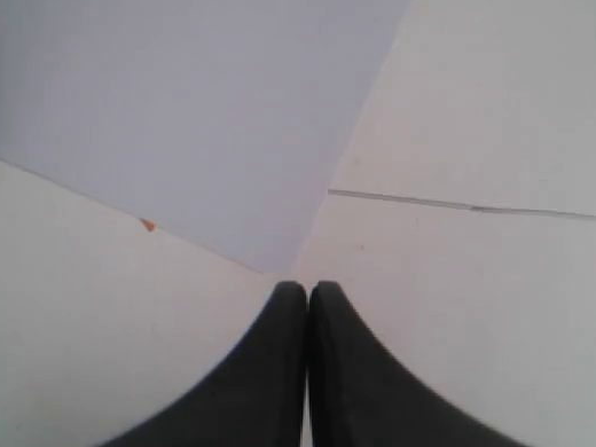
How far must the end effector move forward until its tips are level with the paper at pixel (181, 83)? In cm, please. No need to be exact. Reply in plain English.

Approx. 25 centimeters.

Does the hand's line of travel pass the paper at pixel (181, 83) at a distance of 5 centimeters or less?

no

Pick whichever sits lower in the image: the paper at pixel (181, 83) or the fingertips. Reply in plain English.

In the image, the fingertips appear lower than the paper at pixel (181, 83).

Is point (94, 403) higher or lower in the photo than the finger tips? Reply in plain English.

Point (94, 403) is lower in the photo.

